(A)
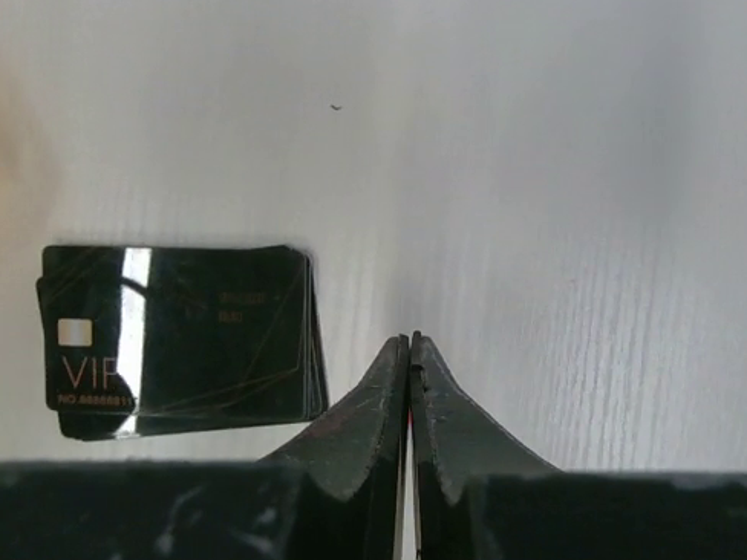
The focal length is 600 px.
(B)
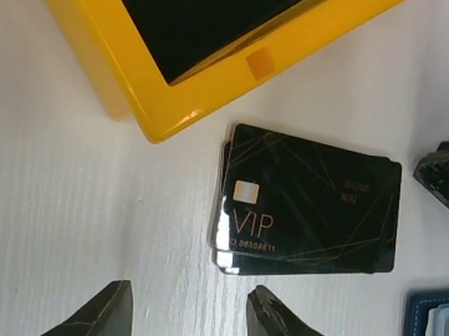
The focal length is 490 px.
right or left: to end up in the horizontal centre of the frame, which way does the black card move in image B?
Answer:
Left.
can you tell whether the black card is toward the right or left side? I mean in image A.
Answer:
Left.
